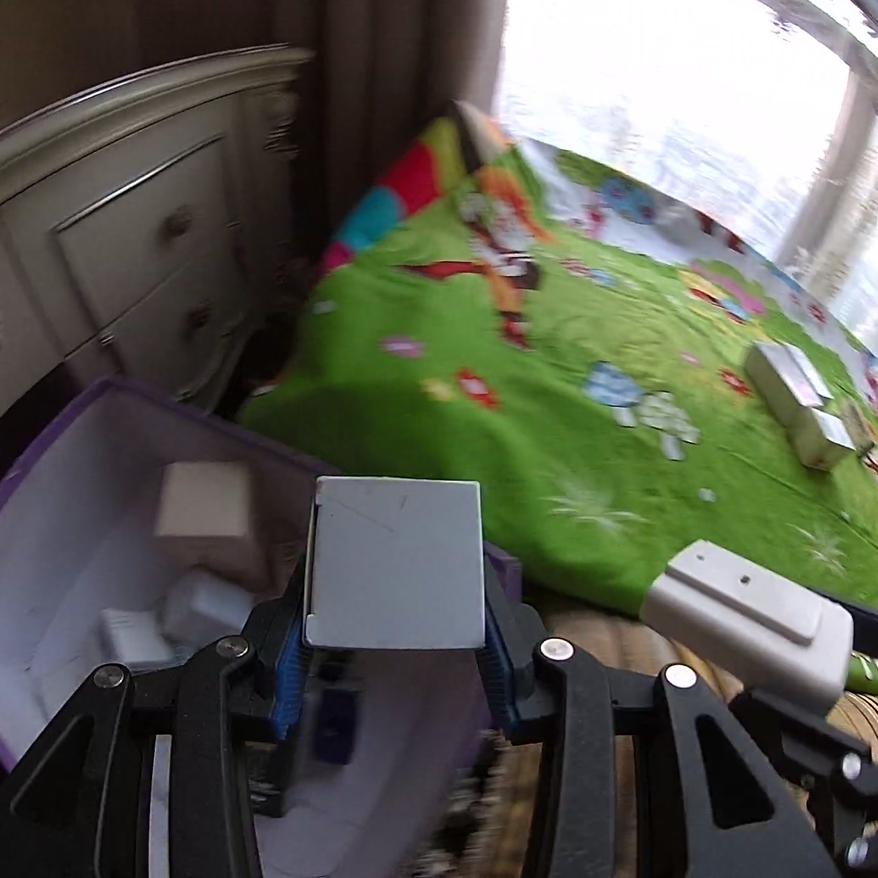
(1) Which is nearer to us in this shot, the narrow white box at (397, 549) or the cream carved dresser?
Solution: narrow white box
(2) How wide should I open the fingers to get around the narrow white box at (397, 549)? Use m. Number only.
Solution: 0.04
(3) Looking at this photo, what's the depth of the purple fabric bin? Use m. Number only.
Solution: 0.26
